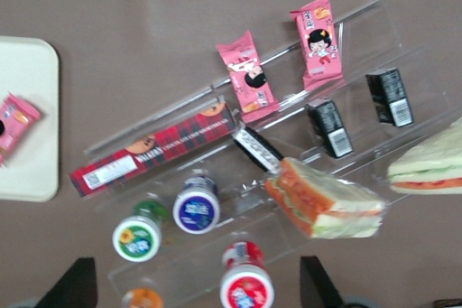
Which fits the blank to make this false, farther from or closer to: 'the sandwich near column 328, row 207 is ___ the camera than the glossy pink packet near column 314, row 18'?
Farther from
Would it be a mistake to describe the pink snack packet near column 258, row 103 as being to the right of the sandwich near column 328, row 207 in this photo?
Yes
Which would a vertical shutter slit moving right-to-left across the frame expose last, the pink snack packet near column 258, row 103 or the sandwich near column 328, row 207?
The pink snack packet
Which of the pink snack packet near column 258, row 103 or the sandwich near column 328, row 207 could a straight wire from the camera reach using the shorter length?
The sandwich
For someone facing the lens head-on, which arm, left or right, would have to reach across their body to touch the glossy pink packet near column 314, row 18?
Right
